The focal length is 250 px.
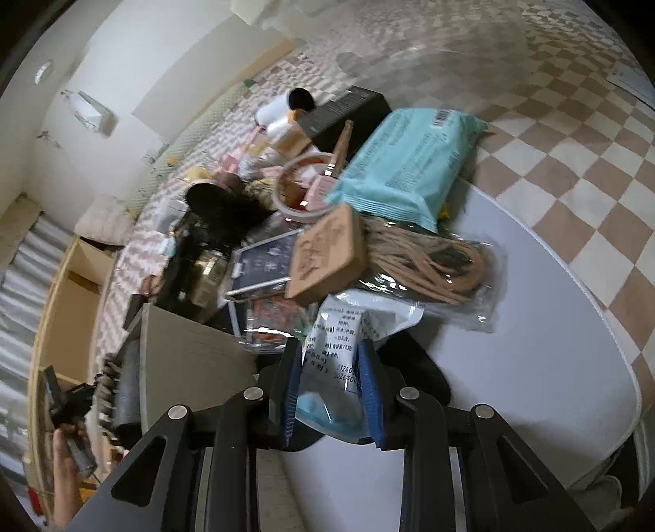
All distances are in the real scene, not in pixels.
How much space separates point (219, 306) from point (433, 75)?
448mm

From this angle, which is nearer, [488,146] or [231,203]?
[488,146]

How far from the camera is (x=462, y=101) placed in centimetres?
21.0

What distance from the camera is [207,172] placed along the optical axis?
38.3cm

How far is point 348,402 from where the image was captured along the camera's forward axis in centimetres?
11.2

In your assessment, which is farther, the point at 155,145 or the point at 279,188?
the point at 155,145

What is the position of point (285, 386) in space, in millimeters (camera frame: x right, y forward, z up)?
(-15, 80, -36)

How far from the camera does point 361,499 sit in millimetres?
130

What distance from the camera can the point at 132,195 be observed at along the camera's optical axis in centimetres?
100.6

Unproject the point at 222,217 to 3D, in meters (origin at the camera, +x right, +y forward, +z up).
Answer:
(-0.141, 0.304, 0.084)

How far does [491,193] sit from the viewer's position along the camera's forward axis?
0.159m

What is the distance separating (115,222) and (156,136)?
490 mm

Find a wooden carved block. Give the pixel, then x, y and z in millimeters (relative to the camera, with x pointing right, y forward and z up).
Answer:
(328,254), at (-2, 184, 20)

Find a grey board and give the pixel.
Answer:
(188,360)

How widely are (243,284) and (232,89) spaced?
1.078 m

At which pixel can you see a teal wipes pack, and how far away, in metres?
(409, 164), 0.181 metres

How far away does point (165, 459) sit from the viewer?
43mm

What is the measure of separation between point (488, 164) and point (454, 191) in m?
0.043

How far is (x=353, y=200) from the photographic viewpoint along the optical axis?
0.692 feet

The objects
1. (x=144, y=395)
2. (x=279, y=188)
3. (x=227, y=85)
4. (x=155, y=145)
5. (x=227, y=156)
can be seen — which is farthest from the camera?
(x=155, y=145)
